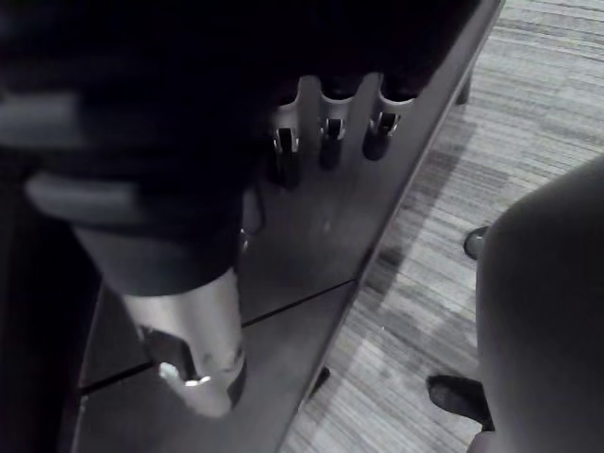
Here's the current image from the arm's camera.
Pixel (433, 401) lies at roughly 58.5 cm from the camera.
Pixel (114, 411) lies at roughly 13.5 cm from the camera.
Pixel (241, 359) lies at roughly 9.1 cm from the camera.
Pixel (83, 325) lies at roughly 10.6 cm from the camera.
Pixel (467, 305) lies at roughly 56.8 cm from the camera.
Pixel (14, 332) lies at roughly 9.0 cm from the camera.
